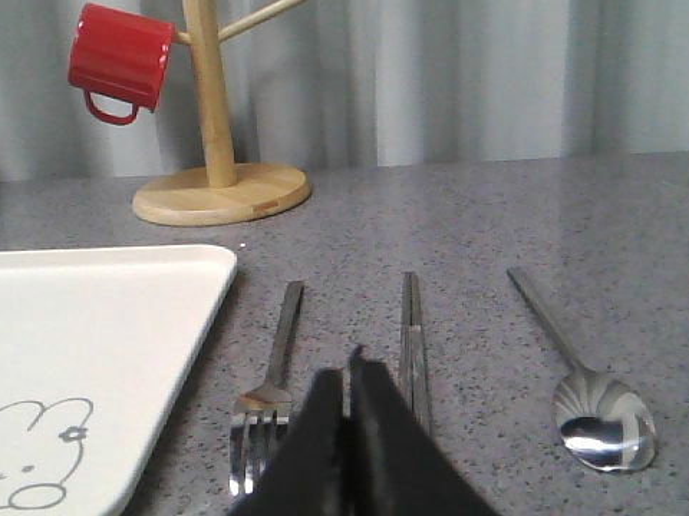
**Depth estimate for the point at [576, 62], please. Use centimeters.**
Looks like 63.4 centimeters.

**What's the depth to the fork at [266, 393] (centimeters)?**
The camera is 29.3 centimeters from the fork at [266, 393].

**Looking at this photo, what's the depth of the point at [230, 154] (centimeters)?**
That's 59.3 centimeters.

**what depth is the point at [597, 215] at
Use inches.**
20.3 inches or so.

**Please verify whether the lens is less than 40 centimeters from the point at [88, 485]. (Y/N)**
Y

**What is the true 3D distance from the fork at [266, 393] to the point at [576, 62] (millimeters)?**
Straight line: 478 millimeters.

